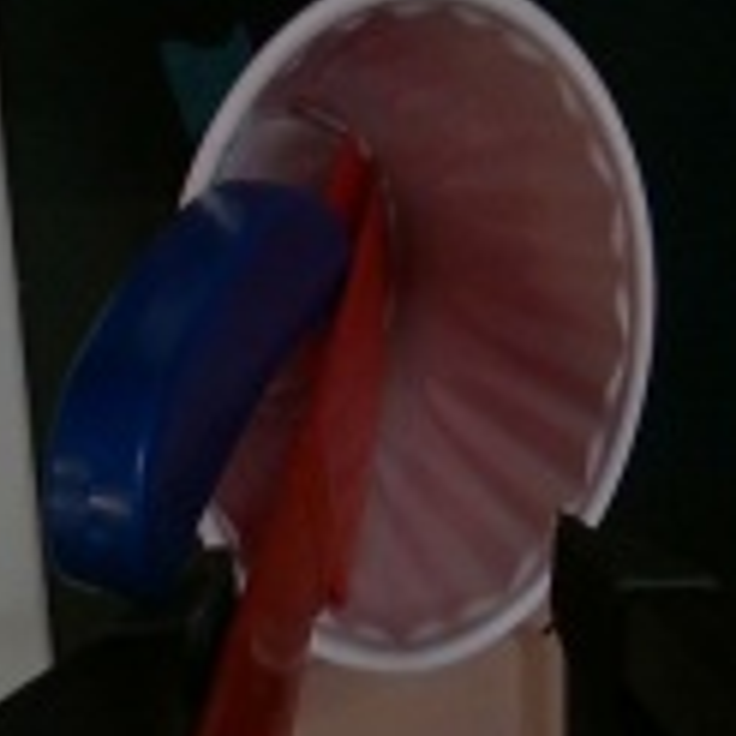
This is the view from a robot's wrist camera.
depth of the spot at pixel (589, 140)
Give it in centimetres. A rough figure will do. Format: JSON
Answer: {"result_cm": 20}
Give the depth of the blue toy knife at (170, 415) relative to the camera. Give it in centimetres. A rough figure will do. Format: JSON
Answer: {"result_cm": 16}
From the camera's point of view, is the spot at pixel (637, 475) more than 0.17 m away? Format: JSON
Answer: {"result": true}
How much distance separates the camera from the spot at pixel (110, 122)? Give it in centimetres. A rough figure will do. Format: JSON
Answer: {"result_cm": 26}
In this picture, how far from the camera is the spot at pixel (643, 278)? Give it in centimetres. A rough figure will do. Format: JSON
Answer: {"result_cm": 21}
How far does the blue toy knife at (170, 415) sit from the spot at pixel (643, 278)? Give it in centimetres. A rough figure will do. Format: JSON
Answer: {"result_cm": 11}
